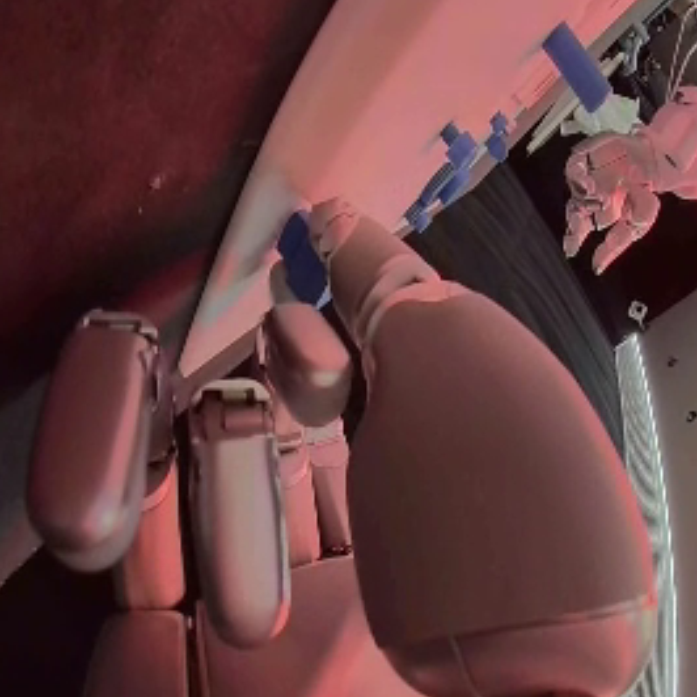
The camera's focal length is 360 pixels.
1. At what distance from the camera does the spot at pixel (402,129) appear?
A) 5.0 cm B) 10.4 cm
B)
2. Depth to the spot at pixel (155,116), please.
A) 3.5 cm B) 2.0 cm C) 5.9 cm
C)
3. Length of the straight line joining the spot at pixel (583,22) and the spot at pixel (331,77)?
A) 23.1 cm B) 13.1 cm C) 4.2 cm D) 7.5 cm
A)
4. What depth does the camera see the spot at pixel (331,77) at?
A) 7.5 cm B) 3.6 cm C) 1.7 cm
A)
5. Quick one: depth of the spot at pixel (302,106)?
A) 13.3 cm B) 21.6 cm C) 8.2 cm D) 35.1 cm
C)
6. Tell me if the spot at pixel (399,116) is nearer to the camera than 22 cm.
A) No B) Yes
B)
